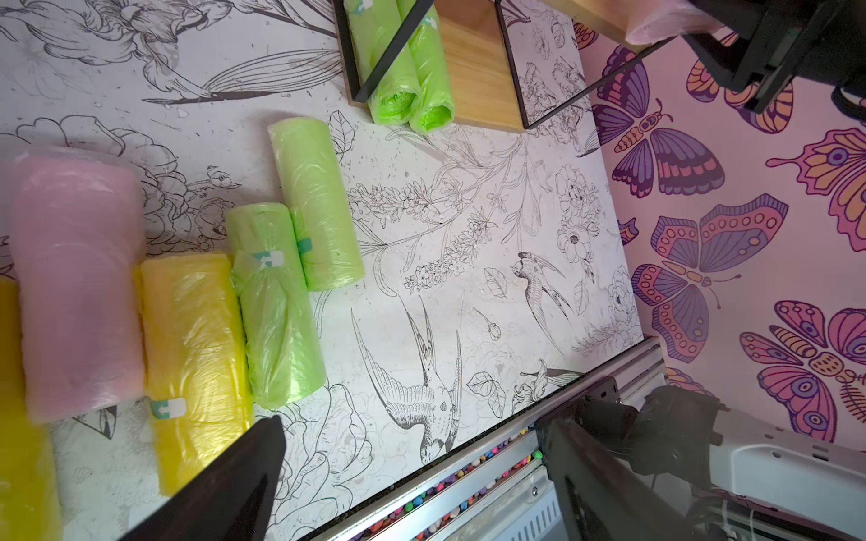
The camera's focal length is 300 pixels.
From the fingertips, the distance to the loose rolls seen at (x=276, y=305) comes to 15.3 cm.
